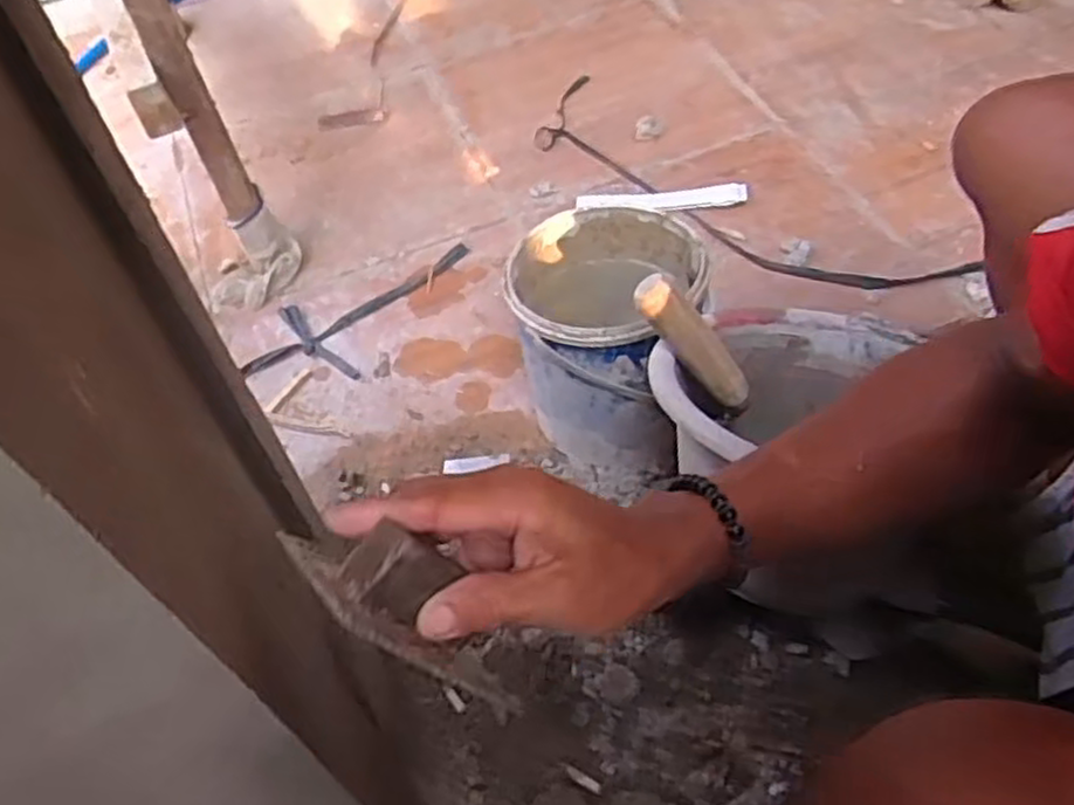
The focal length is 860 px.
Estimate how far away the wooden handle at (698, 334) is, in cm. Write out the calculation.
Opposite edges: (643, 278), (745, 407)
True size ≈ 12.3 cm
Apparent size = √((745 − 643)² + (407 − 278)²) = 164 px
Depth = focal length × true size ÷ apparent size = 860 × 12.3 ÷ 164 = 64.5 cm
